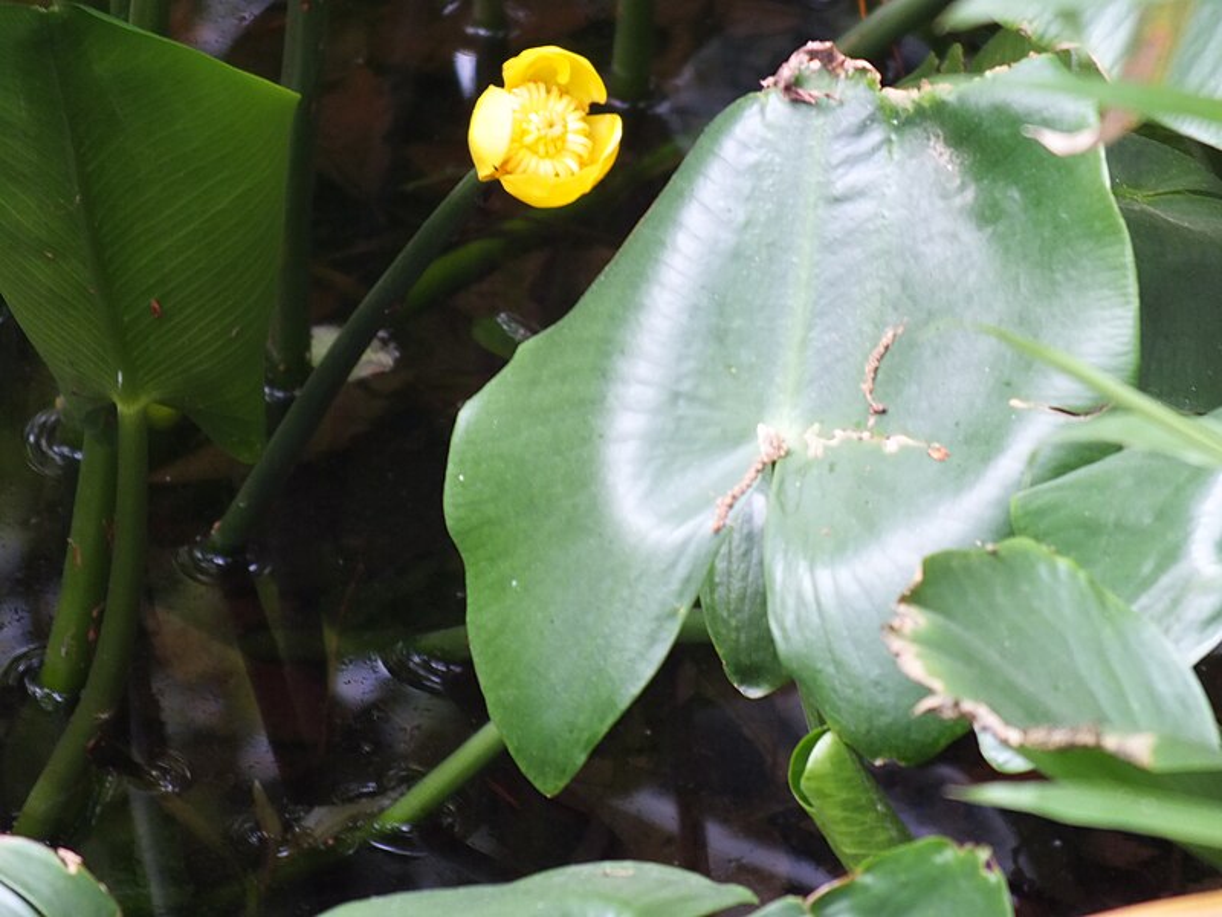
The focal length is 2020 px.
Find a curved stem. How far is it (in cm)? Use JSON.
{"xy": [109, 639], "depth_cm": 61.8}
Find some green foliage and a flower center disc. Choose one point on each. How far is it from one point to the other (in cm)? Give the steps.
Green foliage: at (788, 366), depth: about 48.9 cm
Flower center disc: at (547, 133), depth: about 53.5 cm
Difference across the image: about 8.7 cm
Depth difference = 53.5 - 48.9 = 4.6 cm
Distance = sqrt(difference across the image^2 + depth difference^2) = sqrt(8.7^2 + 4.6^2) = 9.8 cm
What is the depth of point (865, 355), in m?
0.484
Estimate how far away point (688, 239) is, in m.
0.499
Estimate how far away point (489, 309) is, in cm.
78.4
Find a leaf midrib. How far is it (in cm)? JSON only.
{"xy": [86, 228], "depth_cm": 52.2}
